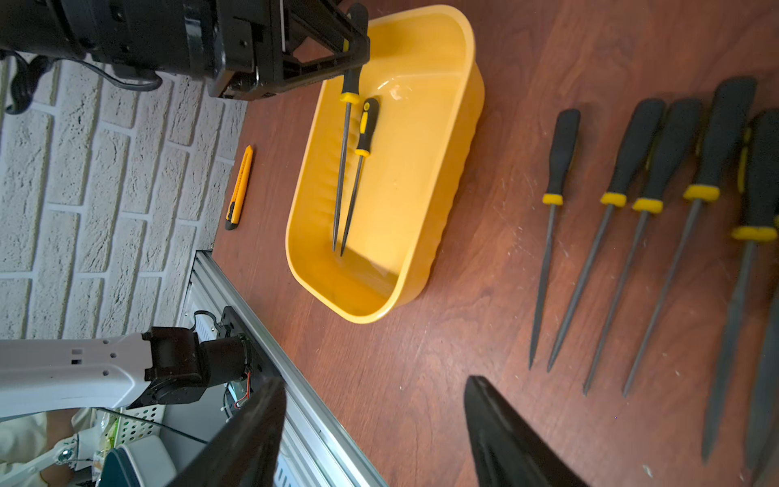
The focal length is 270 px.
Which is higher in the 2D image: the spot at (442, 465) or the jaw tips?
the jaw tips

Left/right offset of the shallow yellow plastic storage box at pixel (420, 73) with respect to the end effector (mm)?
right by 42 mm

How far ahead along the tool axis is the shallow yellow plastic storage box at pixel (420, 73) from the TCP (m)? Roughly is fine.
0.26 m

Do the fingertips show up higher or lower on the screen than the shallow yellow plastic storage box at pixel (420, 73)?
lower

